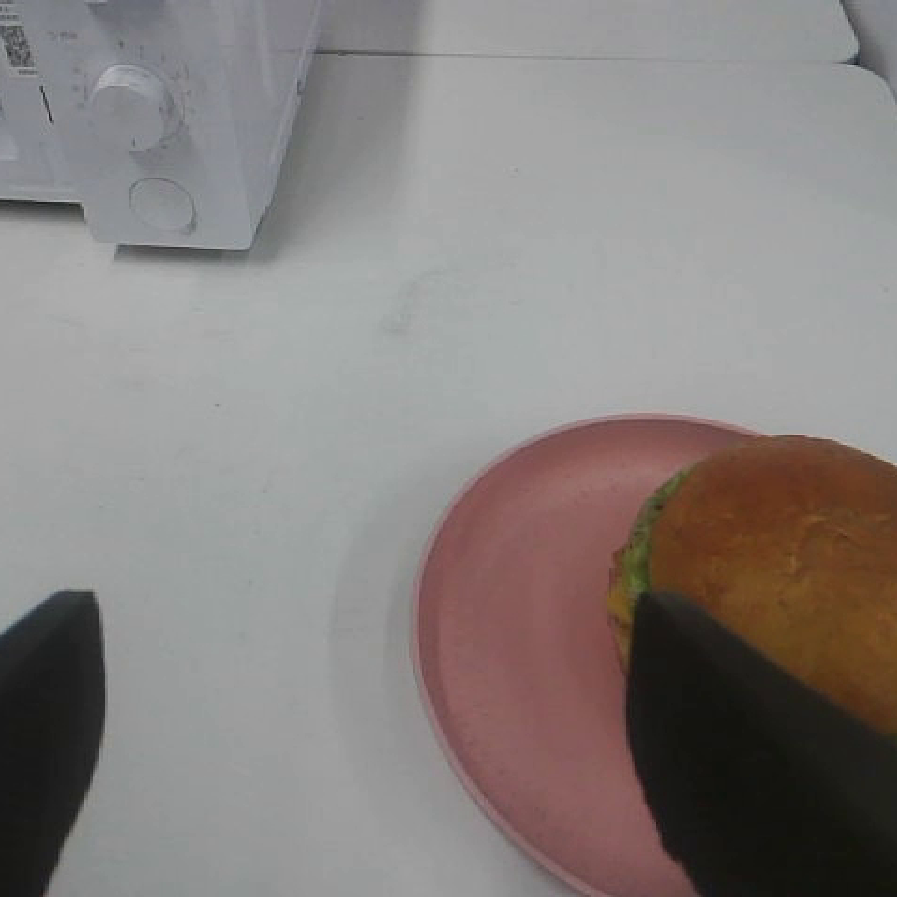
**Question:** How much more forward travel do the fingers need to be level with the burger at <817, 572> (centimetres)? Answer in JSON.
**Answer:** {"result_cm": 13.5}

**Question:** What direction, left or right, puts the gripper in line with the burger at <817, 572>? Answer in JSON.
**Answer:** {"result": "right"}

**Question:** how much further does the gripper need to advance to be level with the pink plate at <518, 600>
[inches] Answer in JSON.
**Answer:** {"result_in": 8.7}

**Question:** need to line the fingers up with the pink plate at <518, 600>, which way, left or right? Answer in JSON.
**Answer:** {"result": "right"}

